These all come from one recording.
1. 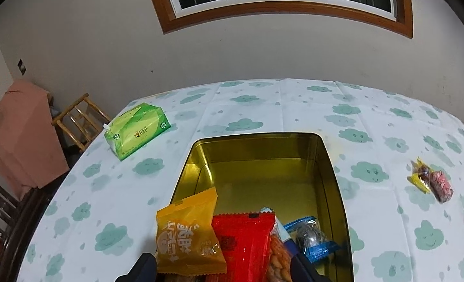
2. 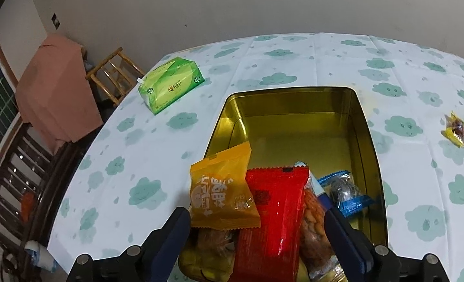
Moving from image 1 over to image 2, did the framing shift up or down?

down

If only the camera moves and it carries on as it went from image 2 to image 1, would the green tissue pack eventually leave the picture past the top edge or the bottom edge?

the bottom edge

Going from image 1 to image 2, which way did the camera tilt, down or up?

down

